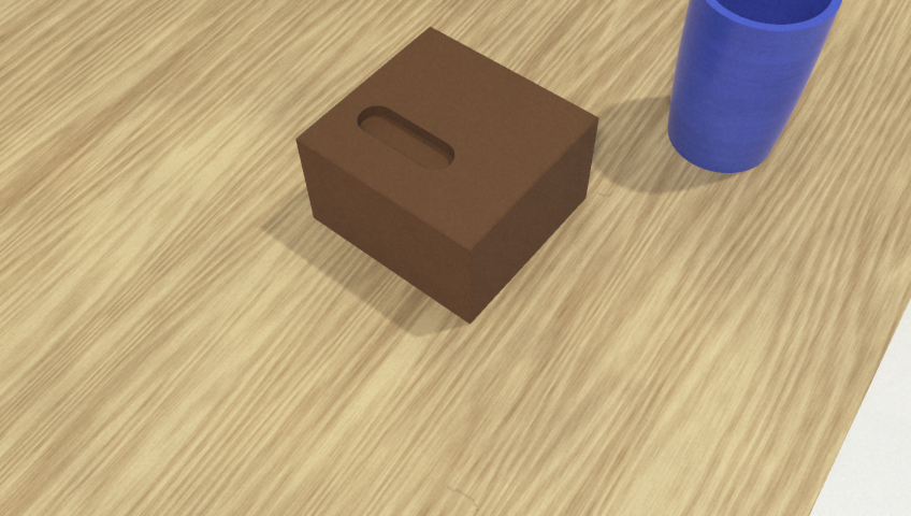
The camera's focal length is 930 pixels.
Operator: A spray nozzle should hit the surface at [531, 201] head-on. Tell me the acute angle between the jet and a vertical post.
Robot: 90 deg.
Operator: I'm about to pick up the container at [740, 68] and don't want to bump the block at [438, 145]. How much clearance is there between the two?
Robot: 35 mm.
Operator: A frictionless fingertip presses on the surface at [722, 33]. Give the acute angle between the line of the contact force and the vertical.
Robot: 90 deg.
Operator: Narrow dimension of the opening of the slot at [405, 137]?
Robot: 11 mm.
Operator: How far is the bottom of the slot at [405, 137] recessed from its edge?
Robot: 4 mm.
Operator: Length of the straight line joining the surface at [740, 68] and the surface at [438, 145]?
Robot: 89 mm.
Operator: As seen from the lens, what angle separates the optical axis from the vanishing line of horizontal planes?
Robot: 55 deg.
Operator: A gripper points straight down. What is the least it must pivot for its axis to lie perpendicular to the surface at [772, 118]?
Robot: 87 deg.
